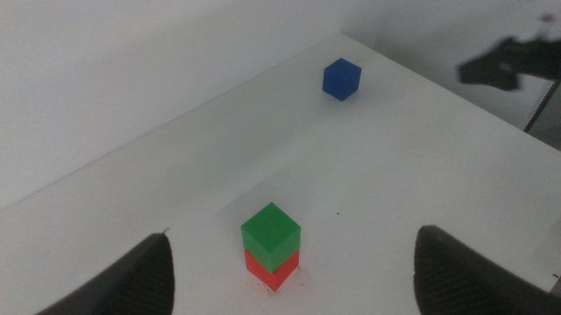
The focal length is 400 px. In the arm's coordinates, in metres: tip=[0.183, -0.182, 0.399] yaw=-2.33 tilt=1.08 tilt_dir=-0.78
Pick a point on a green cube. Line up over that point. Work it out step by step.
Green cube: at (269, 232)
Spot straight below the gripper: below the image
Offset right in the image ≈ -0.011 m
Offset up in the image ≈ 0.183 m
Image right, in the arm's axes = (cos(yaw), sin(yaw)) = (cos(-2.33), sin(-2.33)) = (-0.688, -0.725)
Image up, in the arm's axes = (-sin(yaw), cos(yaw)) = (0.725, -0.688)
Move = offset right × image right + offset up × image up = -0.011 × (-0.688, -0.725) + 0.183 × (0.725, -0.688) = (0.140, -0.118) m
Target = tip + move = (0.183, -0.182) + (0.140, -0.118) = (0.323, -0.300) m
Length of the move = √(0.140² + (-0.118)²) = 0.183 m
Already lined up (within 0.02 m)? 0.183 ≥ 0.02, so no
